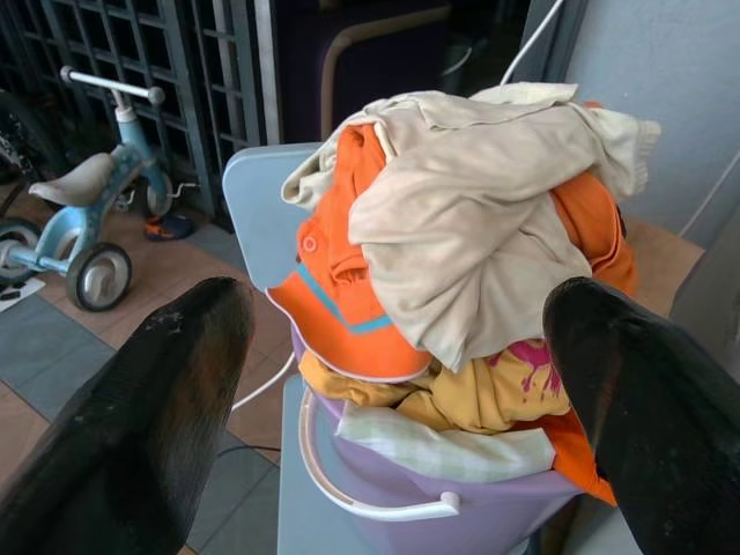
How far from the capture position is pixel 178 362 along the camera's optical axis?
68 millimetres

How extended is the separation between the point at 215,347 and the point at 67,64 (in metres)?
1.854

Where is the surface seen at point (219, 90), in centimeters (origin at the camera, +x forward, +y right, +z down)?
(128.9, -42.7, -51.0)

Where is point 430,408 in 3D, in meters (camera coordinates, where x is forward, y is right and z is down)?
(0.319, 0.038, 0.089)

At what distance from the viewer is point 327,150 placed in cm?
44.3

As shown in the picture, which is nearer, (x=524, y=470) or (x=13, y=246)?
(x=524, y=470)

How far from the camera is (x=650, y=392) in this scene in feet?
0.224

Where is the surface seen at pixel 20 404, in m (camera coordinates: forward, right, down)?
(1.015, -0.765, 0.274)

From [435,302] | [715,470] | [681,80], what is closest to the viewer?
[715,470]

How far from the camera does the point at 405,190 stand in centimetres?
29.6

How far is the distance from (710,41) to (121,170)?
133.7 centimetres

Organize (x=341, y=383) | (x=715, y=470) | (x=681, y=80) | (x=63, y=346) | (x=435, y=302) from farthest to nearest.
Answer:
1. (x=63, y=346)
2. (x=681, y=80)
3. (x=341, y=383)
4. (x=435, y=302)
5. (x=715, y=470)

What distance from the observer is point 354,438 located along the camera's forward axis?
0.299 meters

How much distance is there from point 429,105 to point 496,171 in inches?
3.87

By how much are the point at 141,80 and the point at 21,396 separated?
35.82 inches

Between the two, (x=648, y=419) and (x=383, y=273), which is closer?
(x=648, y=419)

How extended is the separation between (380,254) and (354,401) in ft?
0.387

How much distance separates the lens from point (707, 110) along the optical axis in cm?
78.2

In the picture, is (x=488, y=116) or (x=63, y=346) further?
(x=63, y=346)

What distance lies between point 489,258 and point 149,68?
1.376 metres

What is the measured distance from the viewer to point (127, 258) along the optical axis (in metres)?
1.224

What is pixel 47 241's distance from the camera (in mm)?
1211

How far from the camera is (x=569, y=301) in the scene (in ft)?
0.317
